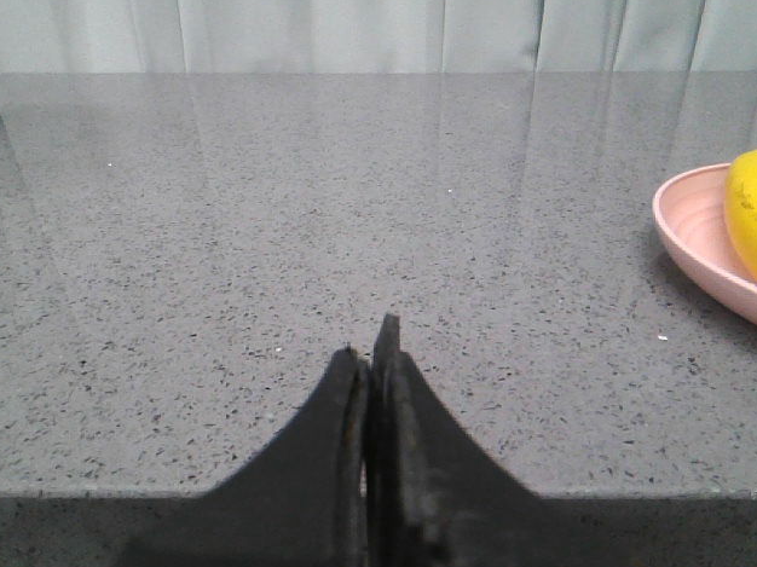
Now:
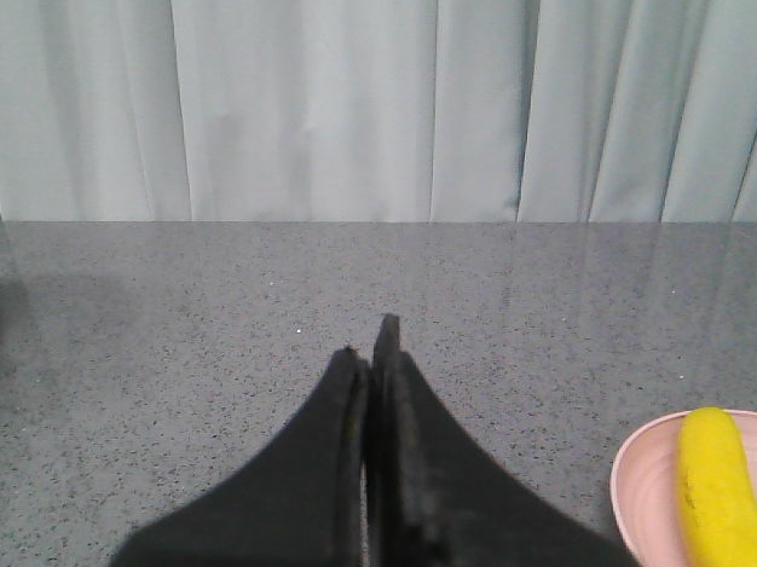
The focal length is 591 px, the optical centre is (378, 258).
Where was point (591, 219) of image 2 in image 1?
[616, 68]
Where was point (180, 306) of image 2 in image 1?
[172, 124]
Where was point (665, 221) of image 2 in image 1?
[695, 70]
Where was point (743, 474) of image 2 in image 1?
out of view
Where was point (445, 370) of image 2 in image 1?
[460, 164]
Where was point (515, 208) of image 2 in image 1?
[534, 55]
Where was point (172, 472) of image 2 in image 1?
[160, 227]
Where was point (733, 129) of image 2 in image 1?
out of view
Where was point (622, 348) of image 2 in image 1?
[653, 149]
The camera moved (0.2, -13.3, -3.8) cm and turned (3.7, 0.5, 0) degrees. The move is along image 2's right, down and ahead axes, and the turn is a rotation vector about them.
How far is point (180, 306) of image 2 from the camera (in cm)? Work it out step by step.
In image 1: (172, 124)
Lens distortion: small
Without the rotation = (172, 124) rotated by (-3.7, -0.5, 0) degrees = (169, 163)
Parallax in y = 163 - 306 = -143 px
Pixels from centre = 163 - 258 = -95 px
Depth = (focal length * move down - pixels from centre * move ahead) / parallax = (591 * (-13.3) - (-95) * (-3.8)) / (-143) = (-7860.3 - 361) / (-143) = -8221.3 / (-143) = 57.5 cm
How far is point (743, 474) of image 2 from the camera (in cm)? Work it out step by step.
In image 1: out of view, so can't triangulate
Estimated depth: about 33.0 cm
